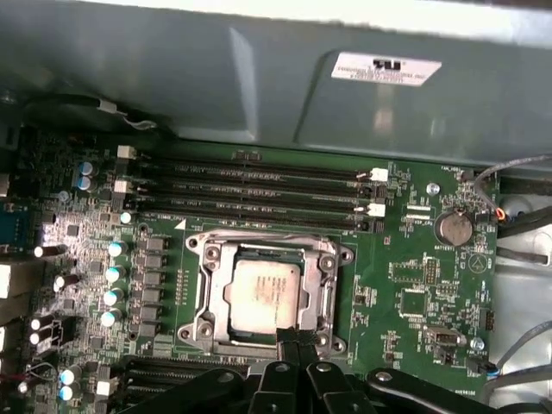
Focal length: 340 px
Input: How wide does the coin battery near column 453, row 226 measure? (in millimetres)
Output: 24 millimetres
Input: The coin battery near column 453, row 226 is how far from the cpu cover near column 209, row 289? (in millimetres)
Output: 153 millimetres
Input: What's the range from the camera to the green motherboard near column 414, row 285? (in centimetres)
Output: 21.2 centimetres
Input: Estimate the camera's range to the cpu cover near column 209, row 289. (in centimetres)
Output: 20.4 centimetres
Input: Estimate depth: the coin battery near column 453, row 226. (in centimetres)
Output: 20.8 centimetres
